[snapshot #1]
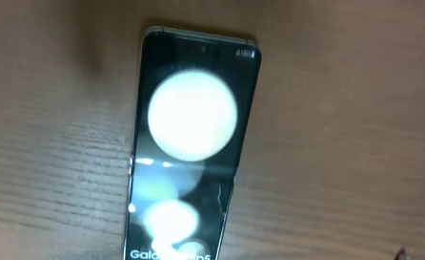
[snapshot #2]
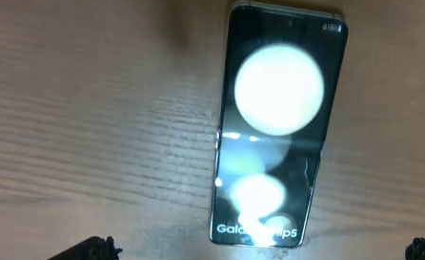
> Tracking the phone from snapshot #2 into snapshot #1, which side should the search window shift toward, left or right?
left
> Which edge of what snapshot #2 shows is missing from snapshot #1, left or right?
left
